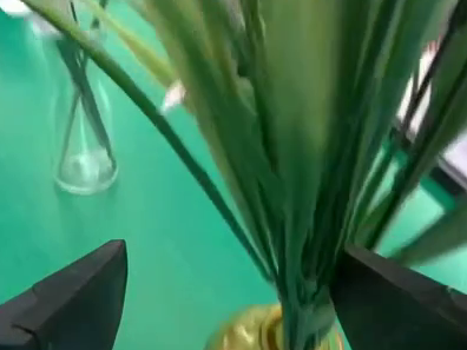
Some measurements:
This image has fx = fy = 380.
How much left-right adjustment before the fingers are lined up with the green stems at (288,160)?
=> 1.2 cm right
